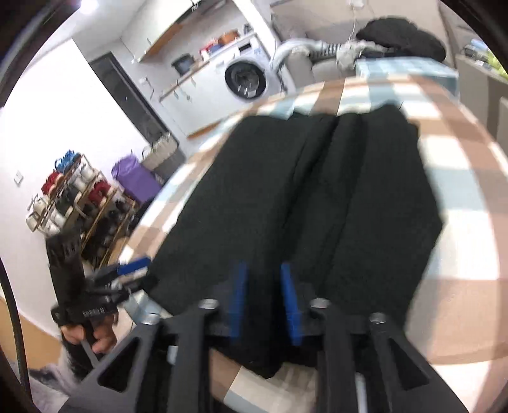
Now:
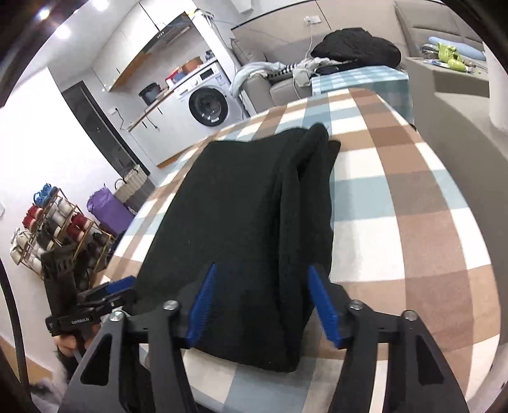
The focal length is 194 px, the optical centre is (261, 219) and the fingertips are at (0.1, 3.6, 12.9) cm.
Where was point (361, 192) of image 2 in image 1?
[451, 181]
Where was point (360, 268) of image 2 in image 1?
[453, 264]
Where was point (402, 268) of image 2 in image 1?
[495, 269]
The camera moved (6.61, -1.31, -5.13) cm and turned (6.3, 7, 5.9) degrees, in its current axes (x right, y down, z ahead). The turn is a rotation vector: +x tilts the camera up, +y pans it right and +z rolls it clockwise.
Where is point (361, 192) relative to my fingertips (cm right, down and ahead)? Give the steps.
Match in image 1: (451, 181)
Lens distortion: too large to triangulate
Depth by eye ~ 20.6 cm
Right of the camera ~ 11.7 cm
Down from the camera ~ -3.2 cm
From the fingertips = (right, down, depth) - fingertips = (11.7, -3.2, 20.6) - (0.1, 3.6, 12.9) = (11.6, -6.8, 7.7) cm
Between the fingers? no
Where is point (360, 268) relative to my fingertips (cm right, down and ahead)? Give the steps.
Match in image 1: (453, 264)
Lens distortion: too large to triangulate
Depth by eye ~ 15.4 cm
Right of the camera ~ 8.8 cm
Down from the camera ~ 4.4 cm
From the fingertips = (right, down, depth) - fingertips = (8.8, 4.4, 15.4) - (0.1, 3.6, 12.9) = (8.7, 0.8, 2.5) cm
Between the fingers? no
